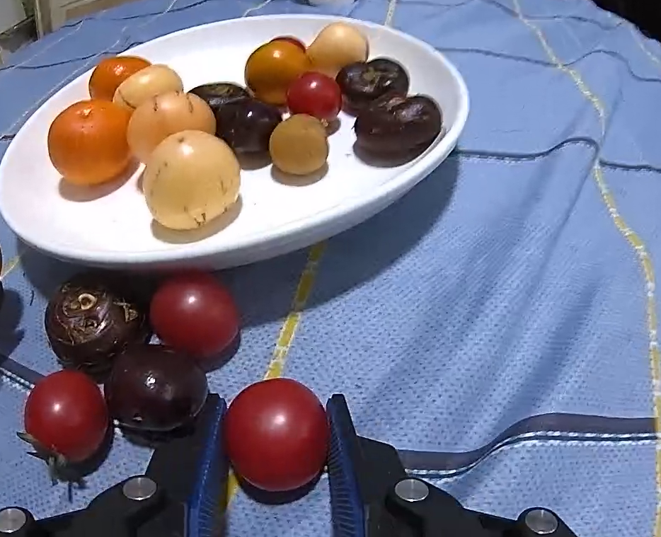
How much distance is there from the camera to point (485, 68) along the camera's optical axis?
0.976ft

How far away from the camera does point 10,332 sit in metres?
0.156

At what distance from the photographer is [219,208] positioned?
16.9 centimetres

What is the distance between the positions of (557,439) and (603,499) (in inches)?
1.08

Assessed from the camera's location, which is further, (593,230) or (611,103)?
(611,103)

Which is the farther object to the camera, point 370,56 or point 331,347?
point 370,56

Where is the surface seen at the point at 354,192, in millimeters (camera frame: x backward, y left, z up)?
(-186, -11, 33)

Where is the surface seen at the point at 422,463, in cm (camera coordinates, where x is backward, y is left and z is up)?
(-11.7, -2.8, -5.6)

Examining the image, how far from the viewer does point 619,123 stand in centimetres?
23.8

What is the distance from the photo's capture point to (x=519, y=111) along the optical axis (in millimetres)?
249

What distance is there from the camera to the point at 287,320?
0.514 ft

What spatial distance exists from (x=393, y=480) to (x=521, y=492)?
2.09 inches

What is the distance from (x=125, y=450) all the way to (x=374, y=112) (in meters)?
0.173

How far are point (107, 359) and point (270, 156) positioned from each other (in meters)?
0.112

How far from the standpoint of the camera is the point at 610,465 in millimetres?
109

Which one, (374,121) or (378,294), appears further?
(374,121)

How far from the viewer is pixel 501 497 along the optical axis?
0.346 ft
